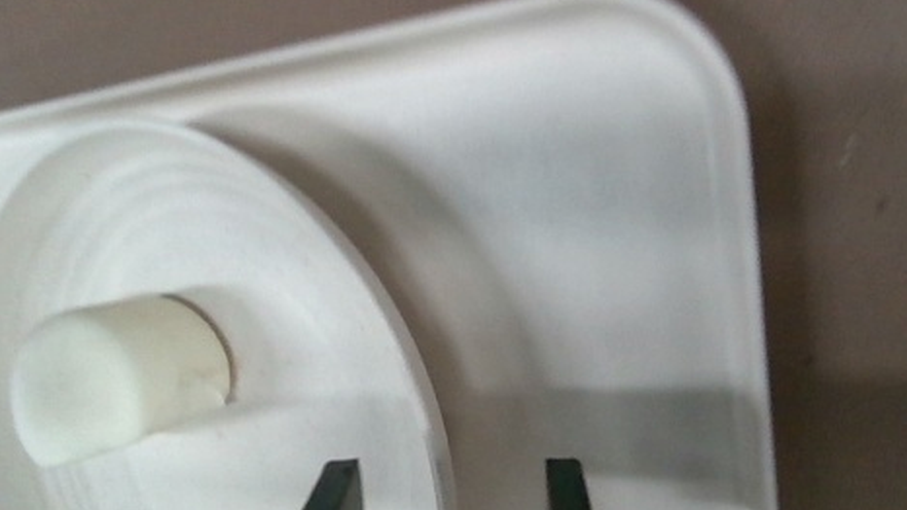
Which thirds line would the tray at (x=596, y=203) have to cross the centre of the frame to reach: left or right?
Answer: Left
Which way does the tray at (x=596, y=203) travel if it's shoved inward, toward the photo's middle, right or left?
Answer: Left
